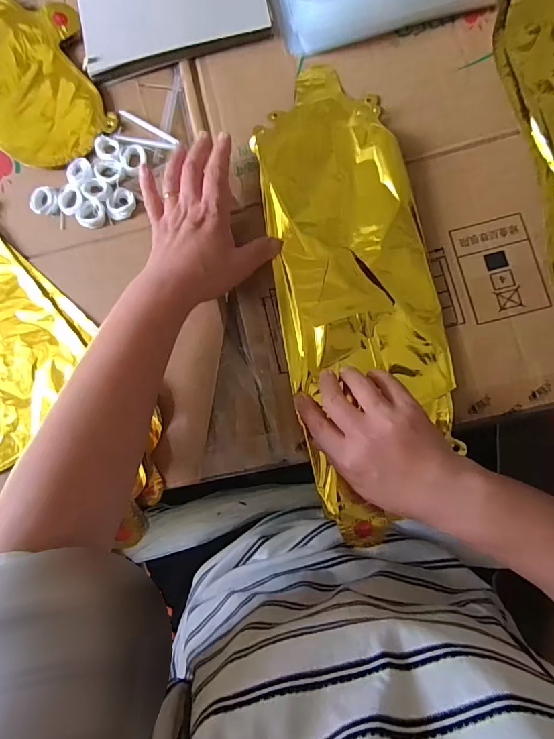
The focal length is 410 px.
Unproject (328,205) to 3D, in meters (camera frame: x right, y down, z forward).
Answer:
(0.049, -0.154, 0.387)

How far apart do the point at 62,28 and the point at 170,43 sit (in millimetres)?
125

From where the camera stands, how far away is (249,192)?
408 millimetres

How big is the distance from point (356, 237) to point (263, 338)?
0.413 feet

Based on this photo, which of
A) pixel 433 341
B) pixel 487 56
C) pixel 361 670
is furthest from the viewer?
pixel 487 56

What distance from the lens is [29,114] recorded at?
444 millimetres

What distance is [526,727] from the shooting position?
202 mm

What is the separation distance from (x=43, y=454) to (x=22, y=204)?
0.31 m

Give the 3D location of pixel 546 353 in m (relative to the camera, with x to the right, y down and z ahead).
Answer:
(0.236, -0.014, 0.359)

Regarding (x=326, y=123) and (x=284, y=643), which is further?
(x=326, y=123)

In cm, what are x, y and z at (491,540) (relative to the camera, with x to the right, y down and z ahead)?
(15.3, 12.3, 29.4)

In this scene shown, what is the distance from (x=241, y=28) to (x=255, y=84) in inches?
2.37

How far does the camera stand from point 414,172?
38.0cm

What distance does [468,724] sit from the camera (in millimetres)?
213

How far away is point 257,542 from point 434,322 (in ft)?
0.95

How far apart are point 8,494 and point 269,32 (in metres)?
0.49

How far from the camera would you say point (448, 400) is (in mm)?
356

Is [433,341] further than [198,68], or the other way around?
[198,68]

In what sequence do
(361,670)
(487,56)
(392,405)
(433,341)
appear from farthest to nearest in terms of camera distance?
1. (487,56)
2. (433,341)
3. (392,405)
4. (361,670)

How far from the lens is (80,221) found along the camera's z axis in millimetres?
409

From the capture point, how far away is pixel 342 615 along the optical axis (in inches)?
11.08

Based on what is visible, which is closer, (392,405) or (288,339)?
(392,405)

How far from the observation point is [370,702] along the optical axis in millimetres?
221
